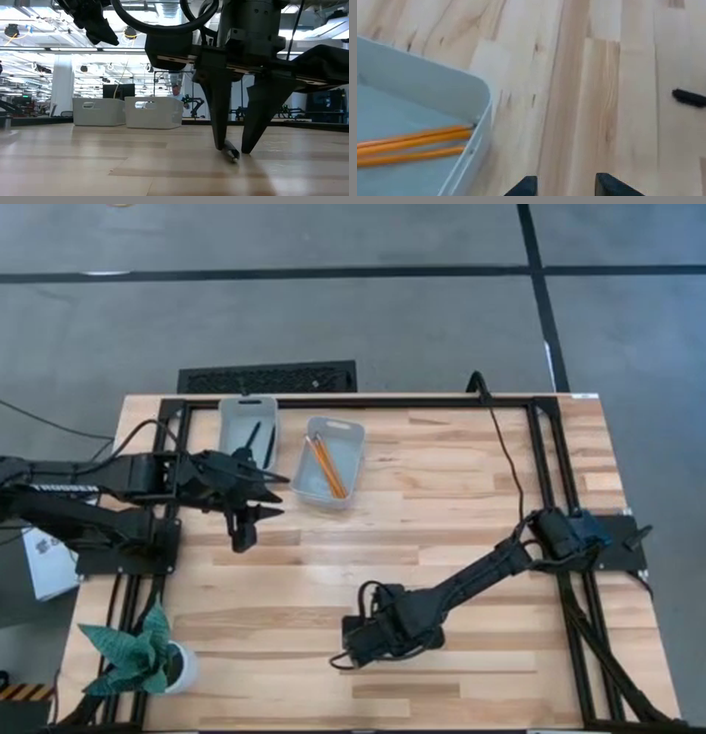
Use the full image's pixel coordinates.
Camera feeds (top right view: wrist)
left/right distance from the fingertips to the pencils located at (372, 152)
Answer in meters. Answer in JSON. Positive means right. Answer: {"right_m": -0.155}
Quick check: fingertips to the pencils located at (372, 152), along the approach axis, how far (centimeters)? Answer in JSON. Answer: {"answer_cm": 16.5}
